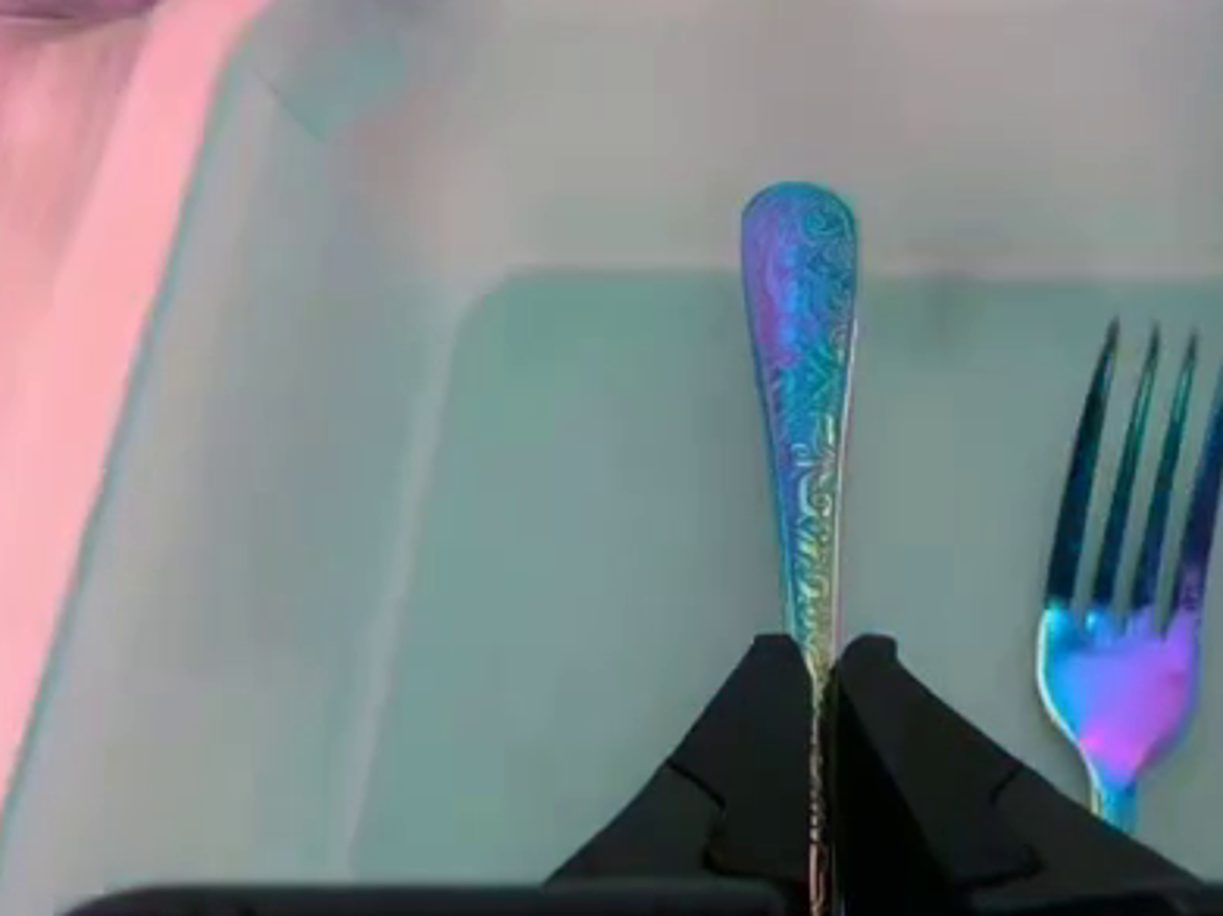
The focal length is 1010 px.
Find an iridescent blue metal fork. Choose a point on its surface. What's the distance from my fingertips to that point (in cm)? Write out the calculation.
Where the fingertips would meet: pixel (811, 683), depth ~ 10.9 cm
Iridescent blue metal fork: pixel (1118, 645), depth ~ 16.2 cm
Forward = object depth - fingertip depth = 16.2 - 10.9 = 5.3 cm
Right of the fingertips ~ 5.5 cm
Down from the fingertips ~ 0.3 cm
Straight-line distance = sqrt(forward**2 + right**2 + down**2) = sqrt(5.3**2 + 5.5**2 + 0.3**2) = 7.6 cm
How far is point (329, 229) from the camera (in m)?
0.21
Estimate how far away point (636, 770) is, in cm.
16.7
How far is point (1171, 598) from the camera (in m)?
0.16
